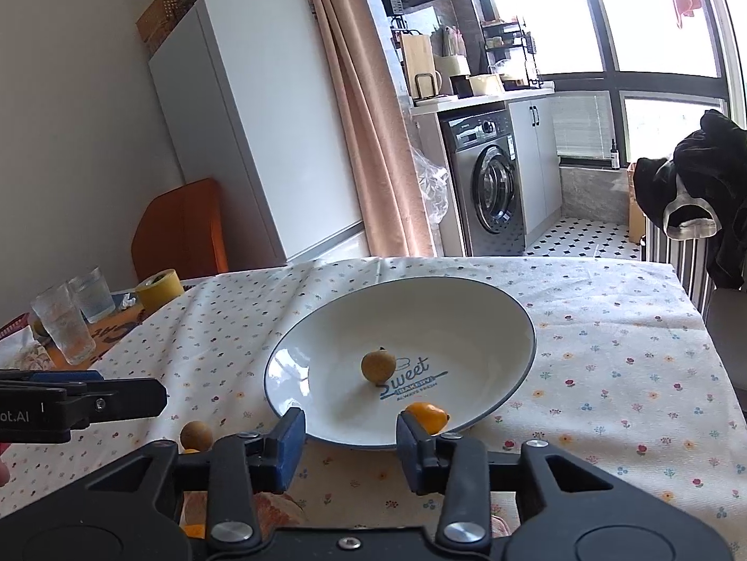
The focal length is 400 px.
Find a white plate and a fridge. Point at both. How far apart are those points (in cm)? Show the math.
White plate: at (459, 339), depth ≈ 32.4 cm
Fridge: at (241, 76), depth ≈ 90.7 cm
Gap in the image plane ≈ 79.0 cm
Depth gap = 90.7 - 32.4 = 58.3 cm
Total distance = sqrt(gap in the image plane^2 + depth gap^2) = sqrt(79.0^2 + 58.3^2) = 98.2 cm
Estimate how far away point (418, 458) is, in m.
0.09
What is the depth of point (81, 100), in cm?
101.6
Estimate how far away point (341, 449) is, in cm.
26.3
